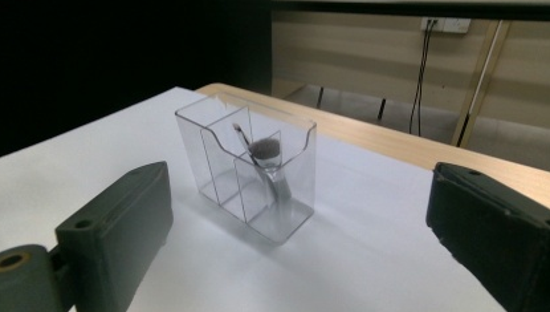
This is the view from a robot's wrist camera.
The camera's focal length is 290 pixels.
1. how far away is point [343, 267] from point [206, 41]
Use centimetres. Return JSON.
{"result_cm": 97}
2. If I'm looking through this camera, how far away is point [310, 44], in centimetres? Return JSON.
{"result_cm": 152}
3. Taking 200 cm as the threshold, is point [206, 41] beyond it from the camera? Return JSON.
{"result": false}
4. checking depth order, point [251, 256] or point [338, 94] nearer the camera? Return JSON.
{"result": "point [251, 256]"}
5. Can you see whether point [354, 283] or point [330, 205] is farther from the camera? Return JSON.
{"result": "point [330, 205]"}
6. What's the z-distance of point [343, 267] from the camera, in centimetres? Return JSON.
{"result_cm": 24}
